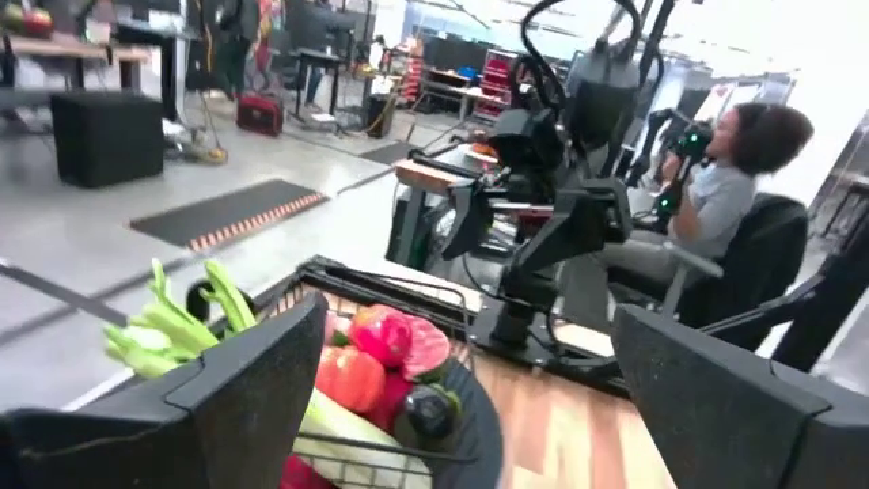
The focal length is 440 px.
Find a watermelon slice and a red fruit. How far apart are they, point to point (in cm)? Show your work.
Watermelon slice: pixel (427, 359), depth ≈ 48.4 cm
Red fruit: pixel (382, 337), depth ≈ 46.3 cm
Gap across the image ≈ 5.4 cm
Depth gap = 48.4 − 46.3 = 2.1 cm
Total distance = √(gap across the image² + depth gap²) = √(5.4² + 2.1²) = 5.8 cm
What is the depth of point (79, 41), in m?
2.956
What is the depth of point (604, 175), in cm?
41.6
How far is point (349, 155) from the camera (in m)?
5.025
